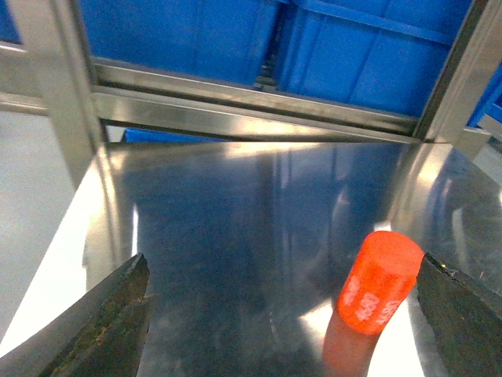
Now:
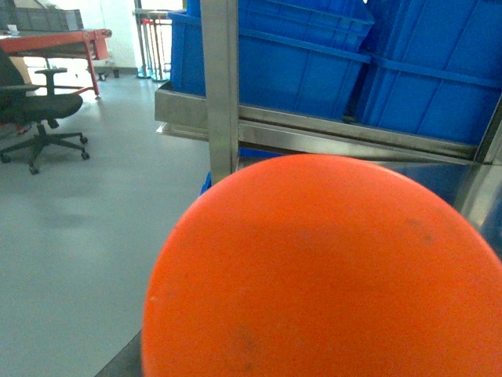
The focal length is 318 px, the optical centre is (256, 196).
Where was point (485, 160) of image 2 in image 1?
[427, 137]
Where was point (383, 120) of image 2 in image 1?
[306, 85]
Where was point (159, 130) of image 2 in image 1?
out of view
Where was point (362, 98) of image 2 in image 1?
[281, 54]
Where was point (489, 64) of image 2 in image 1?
[437, 11]
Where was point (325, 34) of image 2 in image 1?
out of view
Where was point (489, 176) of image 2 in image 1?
[429, 159]
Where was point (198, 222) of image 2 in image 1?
moved
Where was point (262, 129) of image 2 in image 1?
[132, 101]
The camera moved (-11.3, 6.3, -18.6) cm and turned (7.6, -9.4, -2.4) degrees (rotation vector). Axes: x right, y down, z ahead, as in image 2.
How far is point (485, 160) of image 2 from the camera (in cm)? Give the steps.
Same point in image 1: (427, 137)
Lens distortion: small
With the camera's turn undone = (427, 137) rotated by (-7.6, 9.4, 2.4) degrees = (500, 185)
Parallax in y = 185 - 160 = 25 px
Pixels from centre = 185 - 196 = -11 px
Depth = (focal length * move down - pixels from centre * move ahead) / parallax = (318 * 6.3 - (-11) * (-18.6)) / 25 = (2003.4 - 204.6) / 25 = 1798.8 / 25 = 72.0 cm
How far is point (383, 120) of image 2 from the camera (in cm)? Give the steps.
Same point in image 1: (306, 85)
Lens distortion: small
With the camera's turn undone = (306, 85) rotated by (-7.6, 9.4, 2.4) degrees = (362, 130)
Parallax in x = 362 - 383 = -21 px
Pixels from centre = 362 - 256 = 106 px
Depth = (focal length * move right - pixels from centre * move ahead) / parallax = (318 * (-11.3) - 106 * (-18.6)) / (-21) = (-3593.4 - (-1971.6)) / (-21) = -1621.8 / (-21) = 77.2 cm
